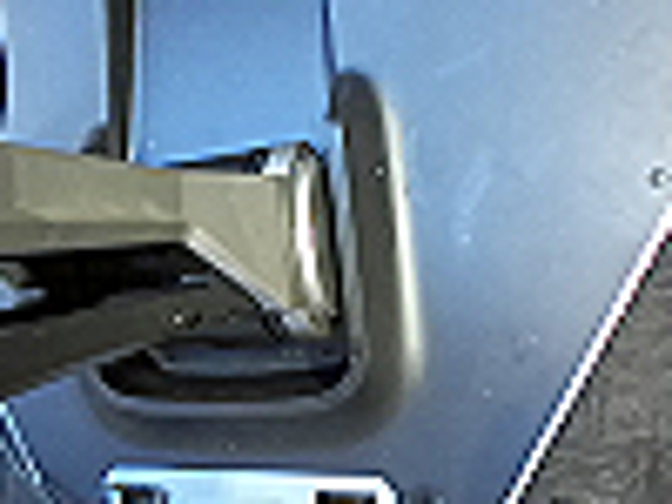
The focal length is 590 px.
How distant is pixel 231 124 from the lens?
47.4 cm

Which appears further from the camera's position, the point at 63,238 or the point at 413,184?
the point at 413,184

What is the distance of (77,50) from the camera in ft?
1.596

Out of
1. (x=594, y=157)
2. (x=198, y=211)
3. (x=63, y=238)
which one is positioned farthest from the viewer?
(x=594, y=157)

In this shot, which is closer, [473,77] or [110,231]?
[110,231]

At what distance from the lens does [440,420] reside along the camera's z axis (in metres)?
0.397

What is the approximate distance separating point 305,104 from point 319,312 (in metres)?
0.181

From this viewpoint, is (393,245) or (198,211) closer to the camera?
(198,211)

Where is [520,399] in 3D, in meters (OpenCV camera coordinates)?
(0.113, 0.092, 0.386)

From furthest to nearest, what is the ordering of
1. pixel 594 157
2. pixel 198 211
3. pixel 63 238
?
pixel 594 157, pixel 198 211, pixel 63 238

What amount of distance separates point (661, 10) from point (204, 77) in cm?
32.3

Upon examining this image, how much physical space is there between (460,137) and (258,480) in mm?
278

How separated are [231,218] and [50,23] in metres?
0.348

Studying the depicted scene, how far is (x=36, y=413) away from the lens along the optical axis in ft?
1.537

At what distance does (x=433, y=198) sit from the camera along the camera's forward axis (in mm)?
407

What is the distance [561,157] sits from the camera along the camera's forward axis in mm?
391

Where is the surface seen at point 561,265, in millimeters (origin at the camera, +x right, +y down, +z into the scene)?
(137, 8, 387)

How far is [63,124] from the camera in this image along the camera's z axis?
0.484m

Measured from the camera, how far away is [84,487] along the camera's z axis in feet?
1.493

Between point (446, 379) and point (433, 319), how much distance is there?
4.0 centimetres

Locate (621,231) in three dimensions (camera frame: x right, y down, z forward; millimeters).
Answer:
(170, -12, 380)

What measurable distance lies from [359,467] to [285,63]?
31.0 centimetres

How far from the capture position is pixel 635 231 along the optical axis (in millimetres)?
378
